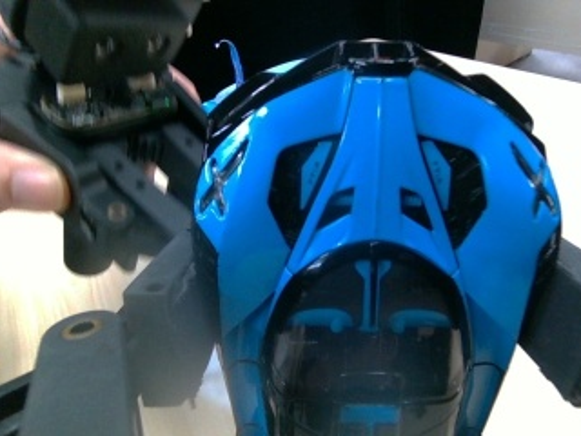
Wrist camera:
* **Euclidean distance the glossy blue toy car at 376,226 to the spot at pixel 442,20:** 1424 millimeters
* **distance from camera to the glossy blue toy car at 376,226:** 62 millimeters
* **measured depth of the spot at pixel 144,282:** 70 millimeters
* **the spot at pixel 320,118 observed depth:** 60 millimeters
* **closer: the spot at pixel 409,129 or the spot at pixel 442,20:** the spot at pixel 409,129
* **camera distance the spot at pixel 35,335 minus the spot at pixel 338,104:** 249 millimeters
* **the spot at pixel 496,118 depth:** 60 millimeters
